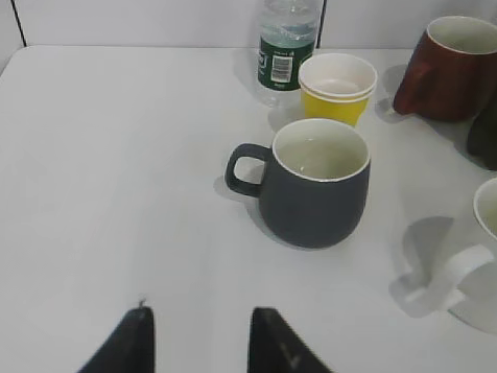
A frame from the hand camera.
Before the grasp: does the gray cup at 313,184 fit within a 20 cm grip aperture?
Yep.
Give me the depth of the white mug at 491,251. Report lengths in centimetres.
The camera is 34.9 cm from the white mug at 491,251.
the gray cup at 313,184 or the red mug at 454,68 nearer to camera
The gray cup is nearer.
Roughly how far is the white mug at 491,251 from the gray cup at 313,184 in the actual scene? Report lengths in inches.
It's about 4.9 in.
